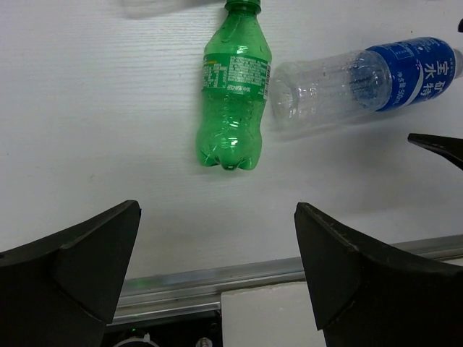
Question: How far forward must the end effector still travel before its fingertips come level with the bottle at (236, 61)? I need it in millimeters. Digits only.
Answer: 137

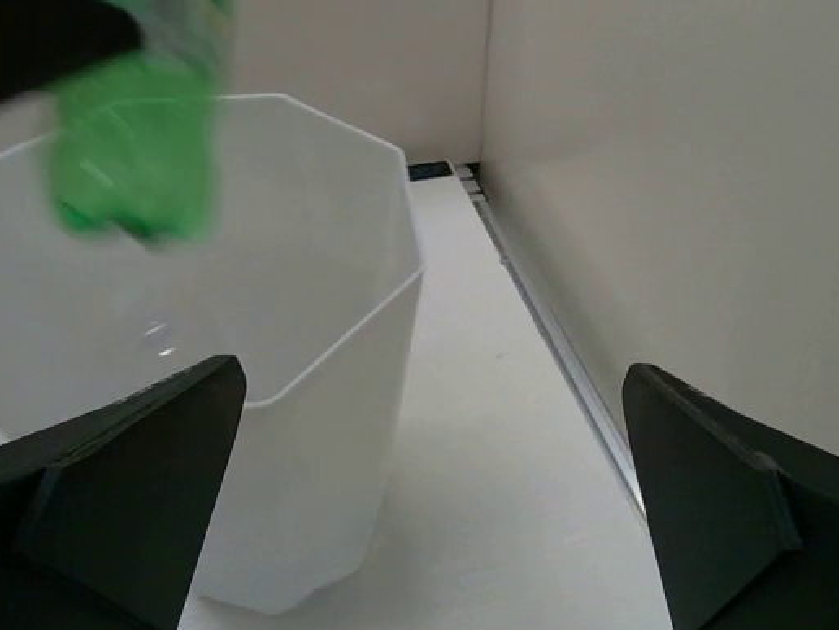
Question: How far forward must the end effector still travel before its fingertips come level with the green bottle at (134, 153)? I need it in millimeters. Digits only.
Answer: 67

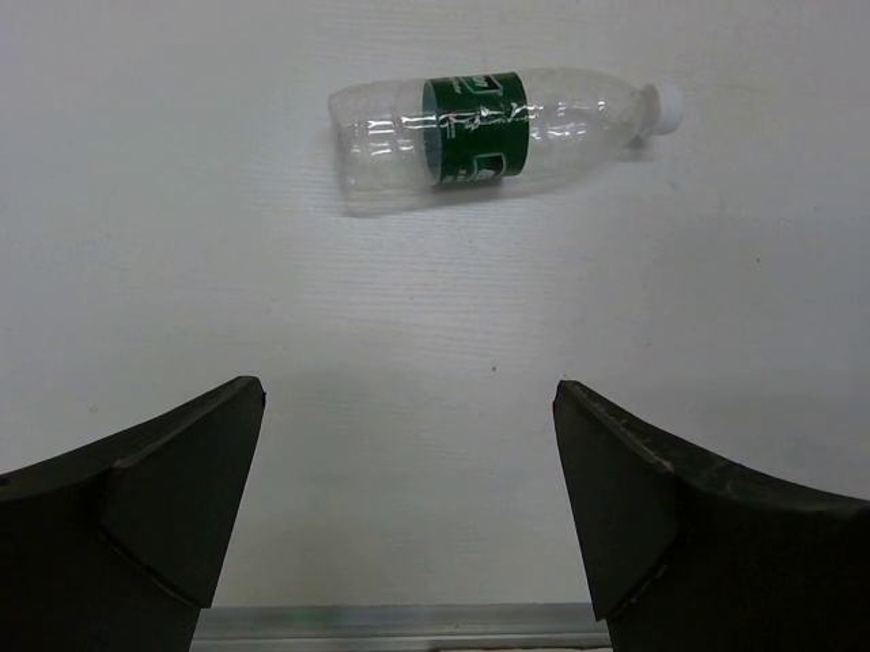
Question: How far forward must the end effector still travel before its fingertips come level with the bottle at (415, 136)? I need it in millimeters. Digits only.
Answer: 212

